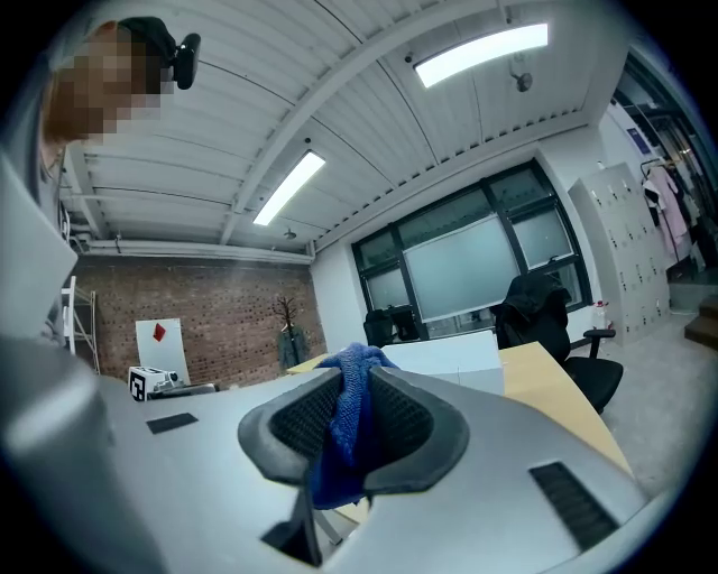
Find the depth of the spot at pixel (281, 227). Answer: Roughly 283.8 cm
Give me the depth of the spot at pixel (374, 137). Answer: Roughly 153.6 cm
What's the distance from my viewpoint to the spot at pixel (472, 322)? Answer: Roughly 236.3 cm
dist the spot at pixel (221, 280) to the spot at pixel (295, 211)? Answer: Roughly 171.1 cm
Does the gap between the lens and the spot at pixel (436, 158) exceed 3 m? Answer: No
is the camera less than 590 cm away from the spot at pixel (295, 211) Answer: Yes
